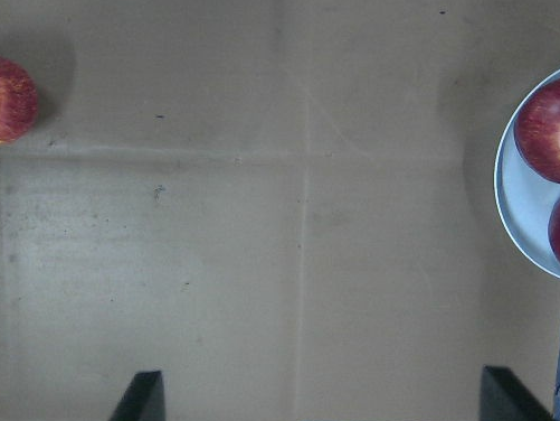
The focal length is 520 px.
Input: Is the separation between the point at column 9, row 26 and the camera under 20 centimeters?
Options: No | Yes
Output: No
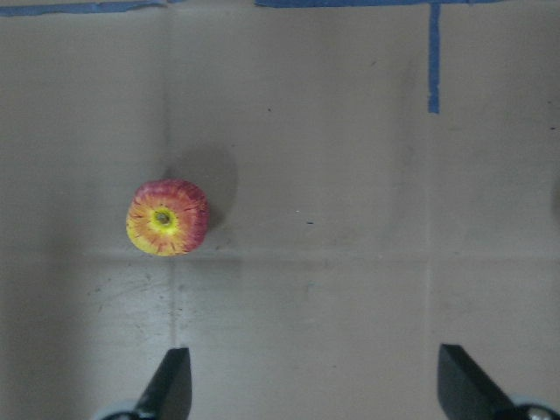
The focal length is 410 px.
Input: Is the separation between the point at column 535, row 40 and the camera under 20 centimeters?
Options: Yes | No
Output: No
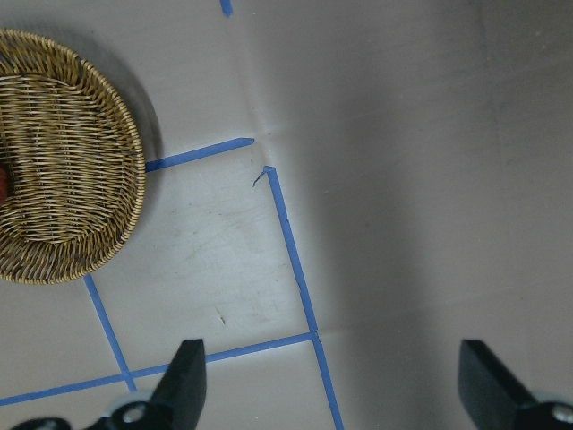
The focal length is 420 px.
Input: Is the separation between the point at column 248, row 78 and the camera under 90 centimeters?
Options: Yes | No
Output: Yes
